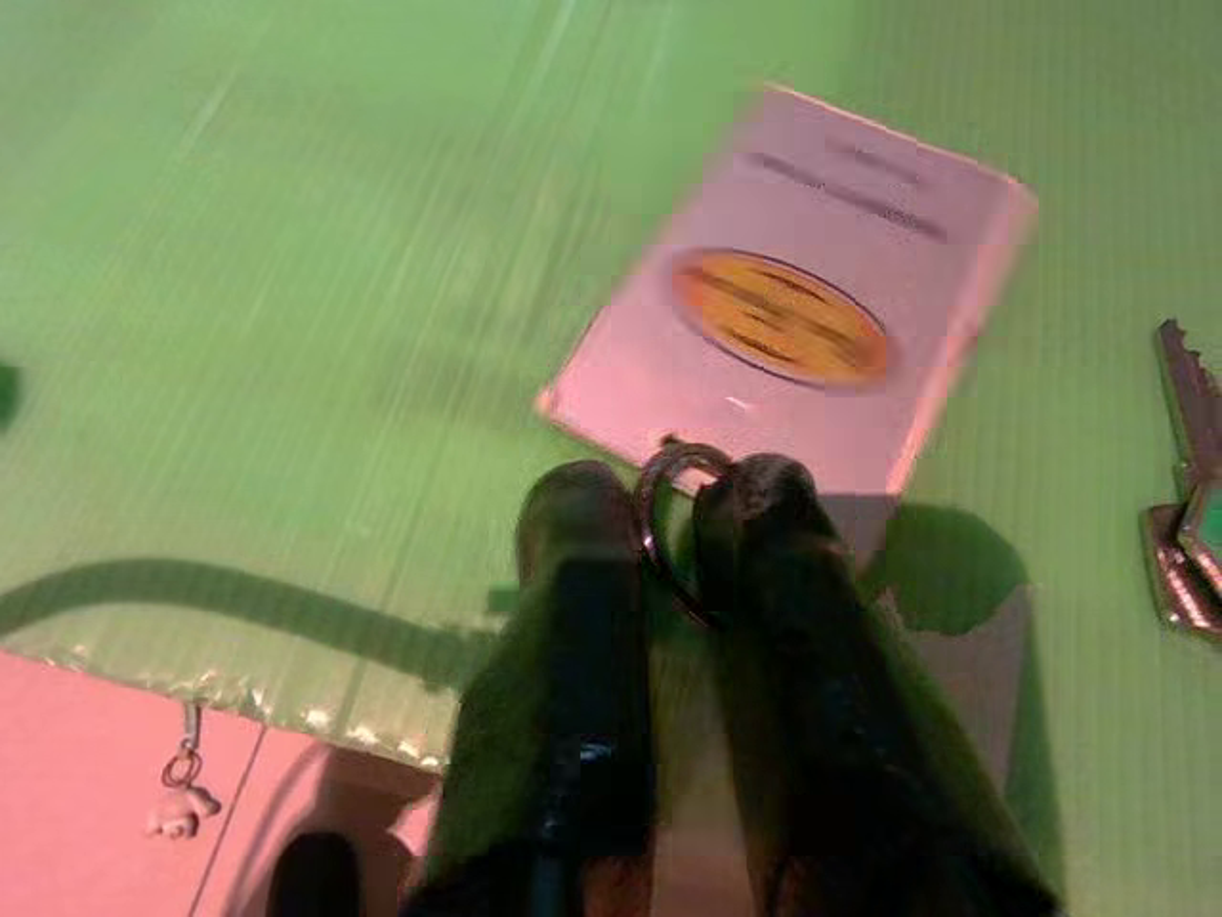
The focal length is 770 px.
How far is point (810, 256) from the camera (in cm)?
13.4
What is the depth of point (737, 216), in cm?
14.4
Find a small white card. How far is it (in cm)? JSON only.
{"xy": [814, 325], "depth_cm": 13.0}
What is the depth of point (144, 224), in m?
0.141
